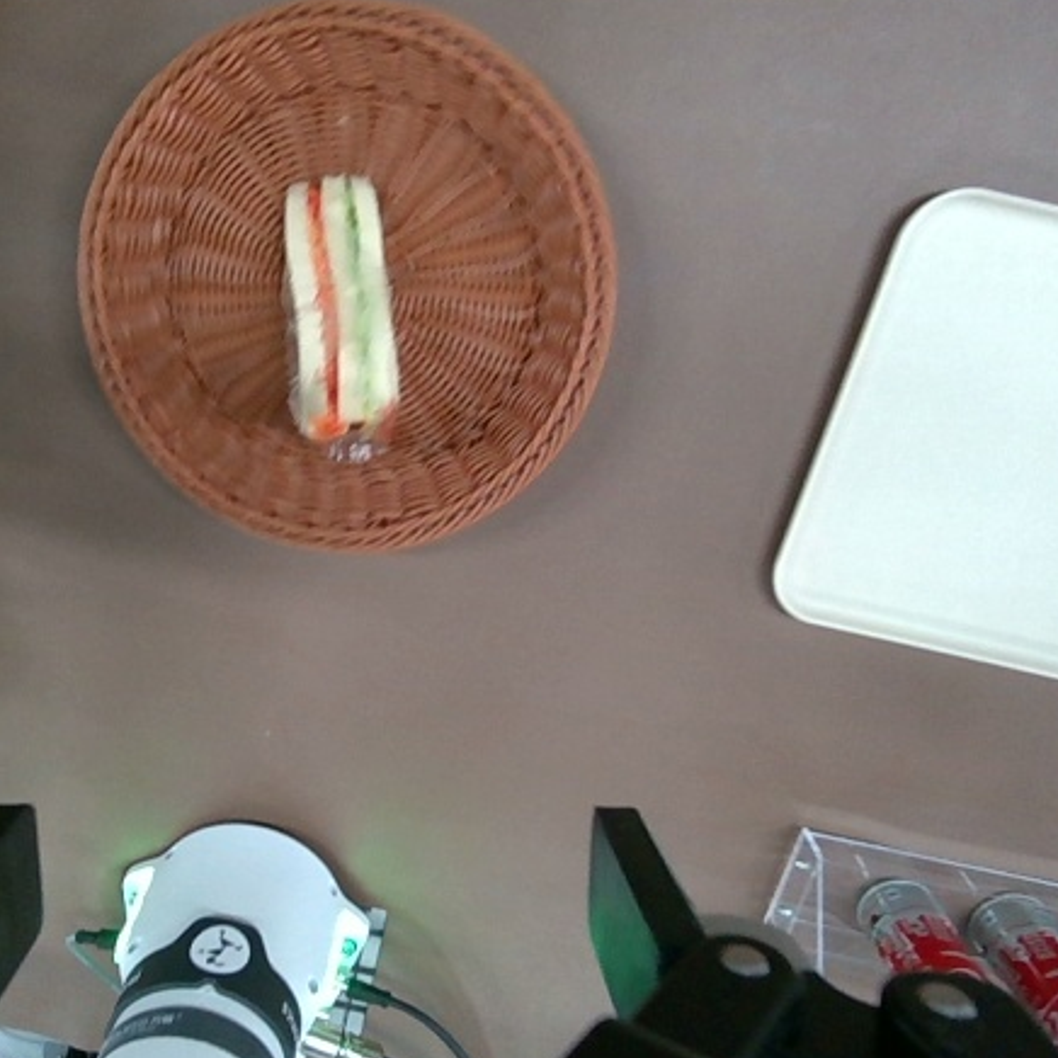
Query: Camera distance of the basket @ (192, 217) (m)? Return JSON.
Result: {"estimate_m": 0.546}
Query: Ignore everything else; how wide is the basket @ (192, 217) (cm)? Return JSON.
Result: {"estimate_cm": 29.2}
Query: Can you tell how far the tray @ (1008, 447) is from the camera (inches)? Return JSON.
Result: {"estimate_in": 21.8}
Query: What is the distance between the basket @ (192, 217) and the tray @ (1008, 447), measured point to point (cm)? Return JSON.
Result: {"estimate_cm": 49.8}
